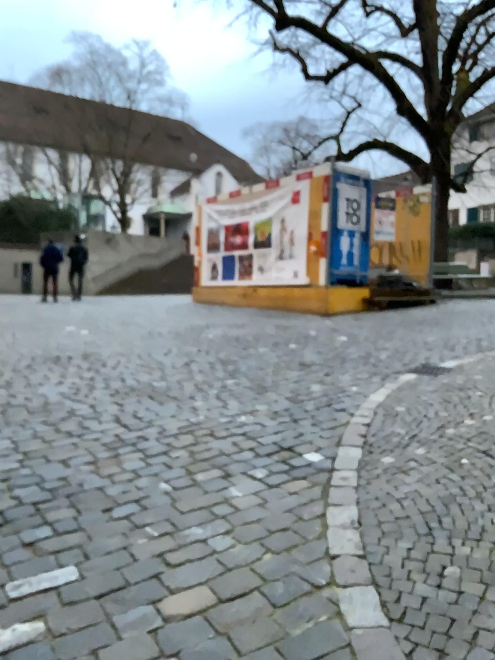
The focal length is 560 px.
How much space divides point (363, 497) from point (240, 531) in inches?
28.4

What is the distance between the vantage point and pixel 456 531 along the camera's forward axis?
2.53 m

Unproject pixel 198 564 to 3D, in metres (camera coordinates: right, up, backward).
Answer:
(-0.20, -1.00, -2.30)

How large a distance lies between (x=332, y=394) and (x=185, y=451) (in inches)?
67.9

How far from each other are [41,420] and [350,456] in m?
2.31

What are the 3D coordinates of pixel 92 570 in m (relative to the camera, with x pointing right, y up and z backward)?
(-0.62, -1.00, -2.25)

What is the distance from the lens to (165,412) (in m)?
4.40

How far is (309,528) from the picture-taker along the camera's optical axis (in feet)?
8.63

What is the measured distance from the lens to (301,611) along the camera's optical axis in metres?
2.03

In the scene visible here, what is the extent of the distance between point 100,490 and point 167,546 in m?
0.72

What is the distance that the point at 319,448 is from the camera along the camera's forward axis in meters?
3.62

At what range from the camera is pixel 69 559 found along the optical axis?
2318mm

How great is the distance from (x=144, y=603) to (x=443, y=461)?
2.01m

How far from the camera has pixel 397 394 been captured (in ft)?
15.6

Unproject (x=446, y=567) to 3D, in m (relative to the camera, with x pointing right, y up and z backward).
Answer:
(0.81, -1.00, -2.27)

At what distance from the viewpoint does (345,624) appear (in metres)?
1.97

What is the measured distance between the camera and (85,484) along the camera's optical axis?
3.06 metres
